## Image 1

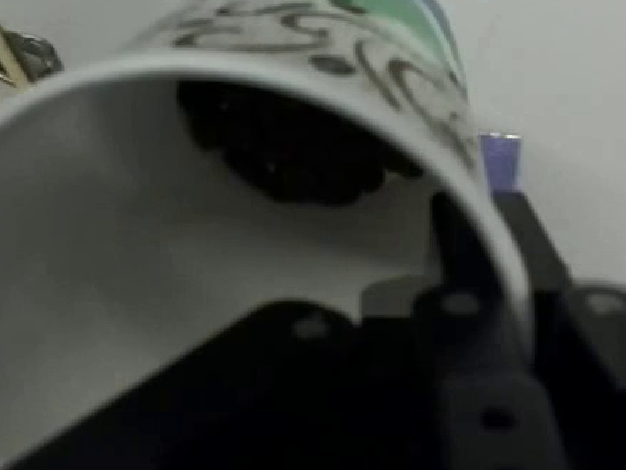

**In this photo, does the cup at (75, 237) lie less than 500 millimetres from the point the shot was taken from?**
yep

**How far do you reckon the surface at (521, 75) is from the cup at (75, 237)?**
160 millimetres

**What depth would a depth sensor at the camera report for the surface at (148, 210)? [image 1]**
216 millimetres

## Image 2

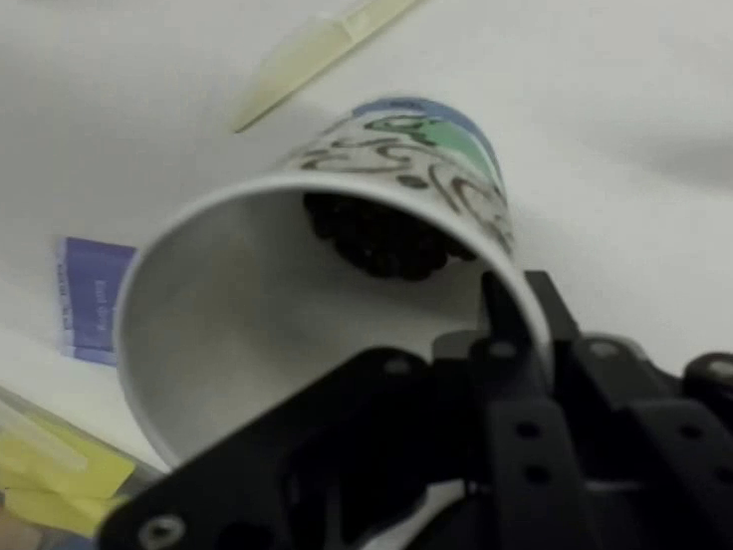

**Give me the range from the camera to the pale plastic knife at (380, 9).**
275 millimetres

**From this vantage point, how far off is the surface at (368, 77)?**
286 millimetres

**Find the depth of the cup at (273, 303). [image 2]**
213 millimetres

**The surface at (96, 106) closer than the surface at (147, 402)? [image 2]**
nope

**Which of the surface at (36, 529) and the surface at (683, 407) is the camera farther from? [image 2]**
the surface at (36, 529)

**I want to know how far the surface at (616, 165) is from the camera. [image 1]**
309 millimetres

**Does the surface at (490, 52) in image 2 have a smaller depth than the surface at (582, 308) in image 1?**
nope

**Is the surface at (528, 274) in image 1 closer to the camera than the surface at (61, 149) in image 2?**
yep

